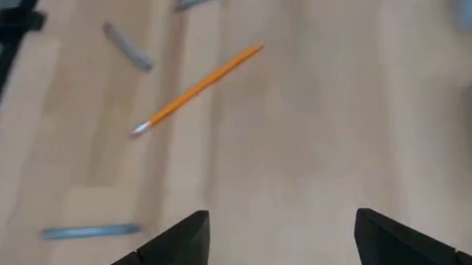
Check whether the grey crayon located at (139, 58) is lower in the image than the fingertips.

no

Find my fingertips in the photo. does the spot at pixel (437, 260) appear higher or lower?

lower

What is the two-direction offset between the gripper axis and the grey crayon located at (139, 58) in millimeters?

left 134, then up 41

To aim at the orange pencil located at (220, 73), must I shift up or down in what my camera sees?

up

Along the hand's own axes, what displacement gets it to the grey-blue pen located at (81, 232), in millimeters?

left 163, then down 102, then forward 157

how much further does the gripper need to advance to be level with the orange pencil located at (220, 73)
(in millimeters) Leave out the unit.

279

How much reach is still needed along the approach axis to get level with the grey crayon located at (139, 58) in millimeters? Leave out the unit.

286

